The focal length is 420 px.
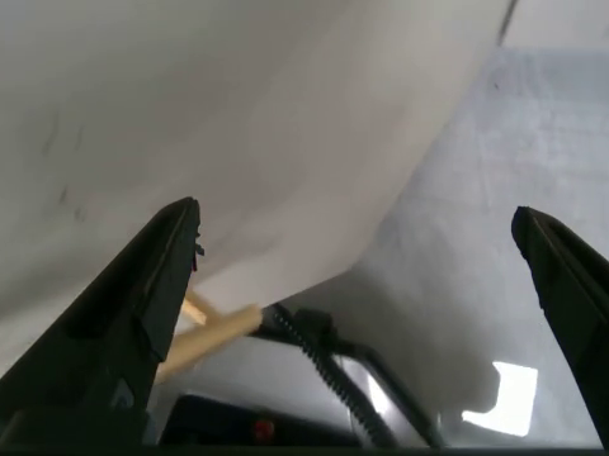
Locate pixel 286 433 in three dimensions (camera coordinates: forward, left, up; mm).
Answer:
(536, 23, -265)

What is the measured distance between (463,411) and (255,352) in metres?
0.400

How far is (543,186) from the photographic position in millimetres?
653

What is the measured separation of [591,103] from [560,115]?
4.9 centimetres

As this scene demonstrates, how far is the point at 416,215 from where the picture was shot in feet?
2.358

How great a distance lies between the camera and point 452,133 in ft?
2.297

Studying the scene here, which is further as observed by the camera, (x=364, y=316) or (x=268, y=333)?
(x=364, y=316)

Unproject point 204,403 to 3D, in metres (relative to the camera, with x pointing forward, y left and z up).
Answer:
(0.576, 0.135, -0.240)

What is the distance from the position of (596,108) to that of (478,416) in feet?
1.766

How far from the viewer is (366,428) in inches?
19.27

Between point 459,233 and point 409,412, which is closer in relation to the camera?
point 409,412

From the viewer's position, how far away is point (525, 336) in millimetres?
662

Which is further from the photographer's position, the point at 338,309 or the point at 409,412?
the point at 338,309

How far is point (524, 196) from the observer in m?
0.662

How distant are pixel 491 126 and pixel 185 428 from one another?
66.2 cm

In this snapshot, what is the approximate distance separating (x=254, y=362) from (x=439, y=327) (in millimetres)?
340

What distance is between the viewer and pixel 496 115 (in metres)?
0.675

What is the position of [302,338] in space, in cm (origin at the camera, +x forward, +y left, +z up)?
(51.7, 0.2, -13.8)

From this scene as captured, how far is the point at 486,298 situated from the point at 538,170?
0.745ft

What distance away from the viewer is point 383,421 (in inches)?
19.63

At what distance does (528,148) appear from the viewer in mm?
660
